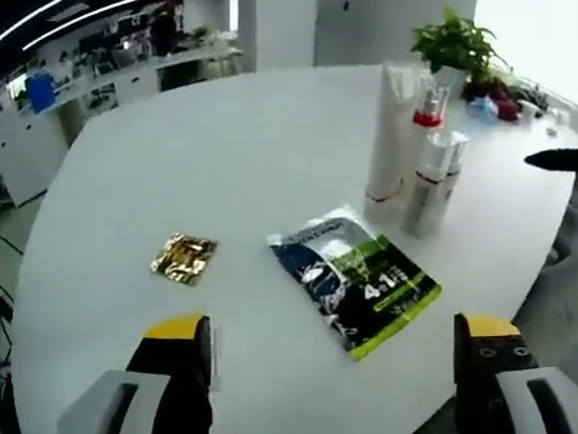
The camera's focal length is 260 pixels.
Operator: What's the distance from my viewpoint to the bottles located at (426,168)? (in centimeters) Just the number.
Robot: 23.0
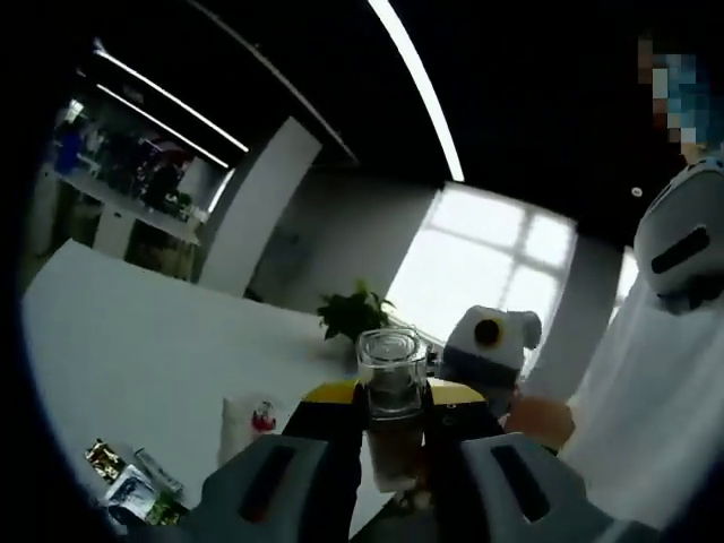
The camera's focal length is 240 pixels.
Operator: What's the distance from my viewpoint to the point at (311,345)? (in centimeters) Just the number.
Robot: 106.7
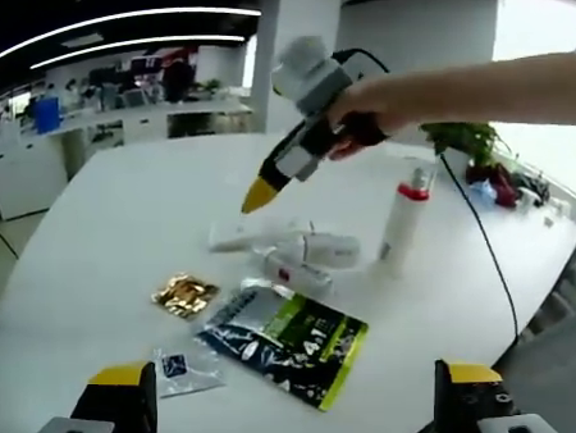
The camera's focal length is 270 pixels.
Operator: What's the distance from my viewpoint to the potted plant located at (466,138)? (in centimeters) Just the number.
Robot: 79.8
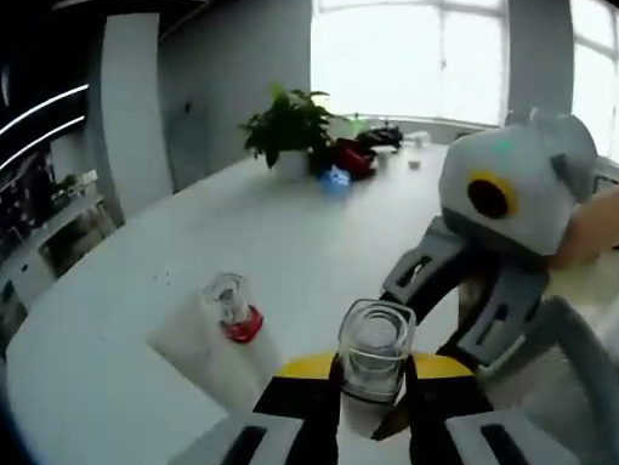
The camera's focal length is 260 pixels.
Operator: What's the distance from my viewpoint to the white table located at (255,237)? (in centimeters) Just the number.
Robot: 62.6
